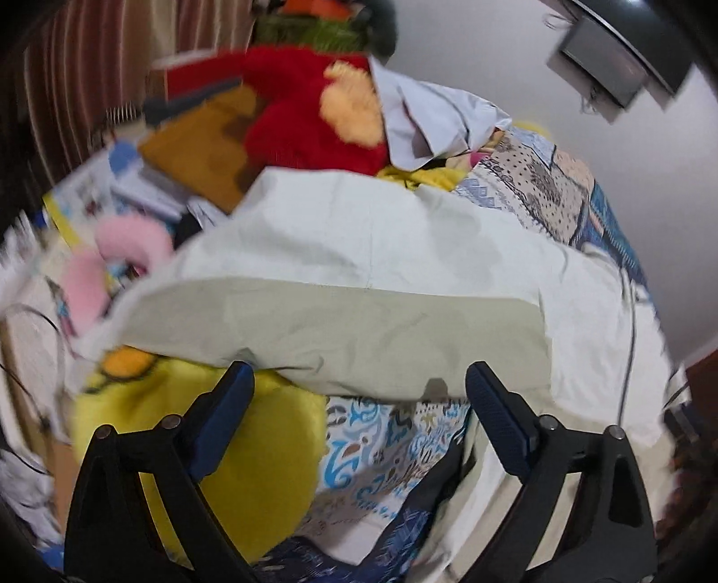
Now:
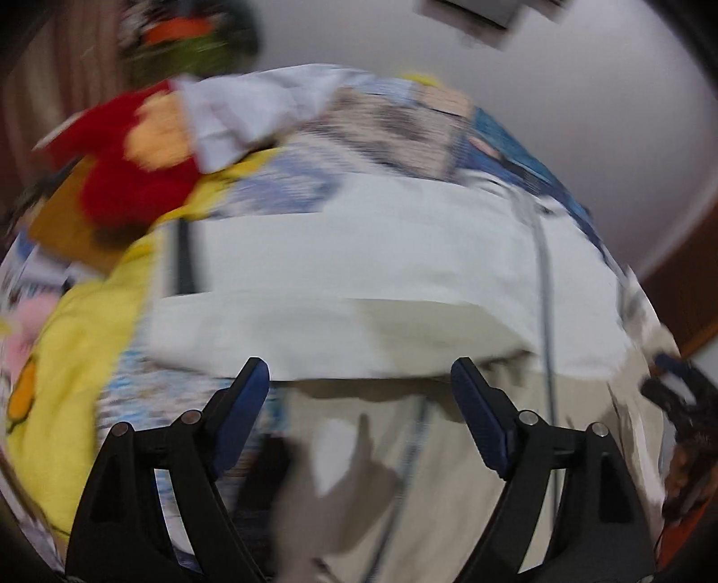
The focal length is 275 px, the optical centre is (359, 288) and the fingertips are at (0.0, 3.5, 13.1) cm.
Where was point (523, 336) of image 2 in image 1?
[611, 395]
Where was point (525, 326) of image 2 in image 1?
[613, 388]
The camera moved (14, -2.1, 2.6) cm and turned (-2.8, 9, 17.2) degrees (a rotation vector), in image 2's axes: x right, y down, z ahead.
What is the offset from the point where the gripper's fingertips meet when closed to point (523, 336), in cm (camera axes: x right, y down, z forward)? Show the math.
Match in image 1: (611, 395)
Lens distortion: too large to triangulate
Estimated depth: about 25.3 cm
Right of the camera: about 17.5 cm
Down from the camera: about 5.1 cm
Offset = (right, down, depth) - fingertips = (17.5, 5.1, 25.3) - (0.0, 3.5, 13.1) = (17.5, 1.6, 12.2) cm
Would the fingertips close on that exact spot? no
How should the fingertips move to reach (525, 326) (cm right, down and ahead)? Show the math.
Match in image 1: (613, 388)
Lens distortion: too large to triangulate
Estimated depth: about 25.7 cm
Right of the camera: about 17.9 cm
Down from the camera: about 4.1 cm
Offset = (right, down, depth) - fingertips = (17.9, 4.1, 25.7) - (0.0, 3.5, 13.1) = (17.9, 0.6, 12.6) cm
Would the fingertips close on that exact spot? no
